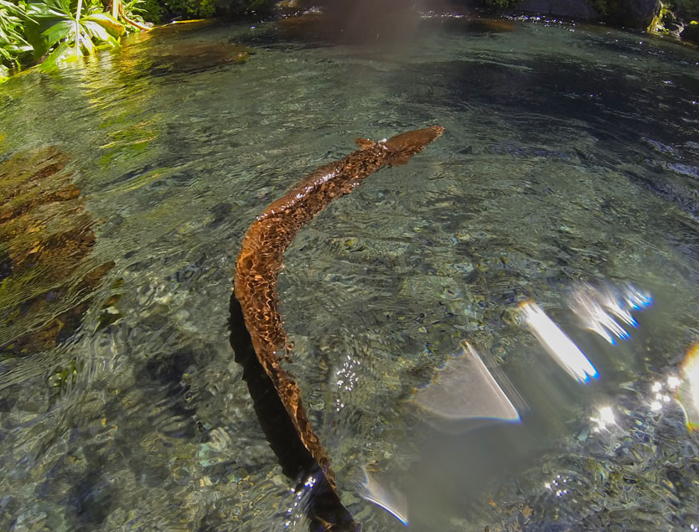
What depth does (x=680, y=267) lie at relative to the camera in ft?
9.40

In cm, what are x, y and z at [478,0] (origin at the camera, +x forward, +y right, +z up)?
(1170, 312, 643)

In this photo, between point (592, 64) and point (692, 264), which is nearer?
point (692, 264)

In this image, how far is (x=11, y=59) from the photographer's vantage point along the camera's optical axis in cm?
738

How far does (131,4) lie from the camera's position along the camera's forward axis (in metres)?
10.4

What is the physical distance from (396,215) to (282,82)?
12.0 feet

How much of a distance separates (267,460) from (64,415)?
34.7 inches

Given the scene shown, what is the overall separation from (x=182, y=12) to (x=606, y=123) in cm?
1006

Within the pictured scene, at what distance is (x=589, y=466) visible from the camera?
175cm

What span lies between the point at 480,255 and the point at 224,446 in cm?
187

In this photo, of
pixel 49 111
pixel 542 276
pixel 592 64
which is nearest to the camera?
pixel 542 276

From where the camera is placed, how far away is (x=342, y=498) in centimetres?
165

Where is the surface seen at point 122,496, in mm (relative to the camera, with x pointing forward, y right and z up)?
(1646, -786, -800)

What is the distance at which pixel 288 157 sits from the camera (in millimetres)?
4174

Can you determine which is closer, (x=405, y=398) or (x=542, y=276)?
(x=405, y=398)

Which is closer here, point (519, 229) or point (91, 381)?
point (91, 381)

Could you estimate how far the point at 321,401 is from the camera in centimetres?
201

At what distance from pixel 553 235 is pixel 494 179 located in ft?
2.81

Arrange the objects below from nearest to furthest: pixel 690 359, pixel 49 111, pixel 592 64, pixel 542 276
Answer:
pixel 690 359
pixel 542 276
pixel 49 111
pixel 592 64

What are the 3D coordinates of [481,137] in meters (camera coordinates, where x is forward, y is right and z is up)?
(4.55, 1.25, 1.21)

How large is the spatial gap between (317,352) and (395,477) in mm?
720

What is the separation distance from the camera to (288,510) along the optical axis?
1578mm

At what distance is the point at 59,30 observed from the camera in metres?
7.78
